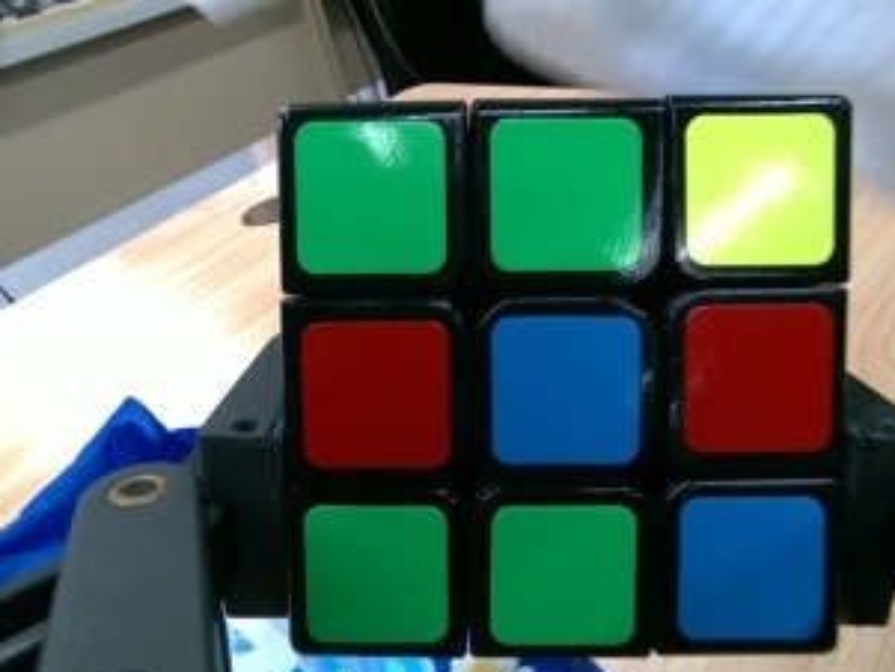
**Quick one: in the image, is the blue wipe packet right of the colour-tiled puzzle cube at 563,370 or left of it? Answer in JSON.**
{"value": "left"}

**Relative to where the blue wipe packet is in the frame, is the colour-tiled puzzle cube at 563,370 up or down? Answer in JSON.**
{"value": "up"}

**The blue wipe packet is fixed in place. Closer to the camera or farther from it: which way does the colour-tiled puzzle cube at 563,370 have to go to reach it? Answer in JSON.**
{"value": "farther"}

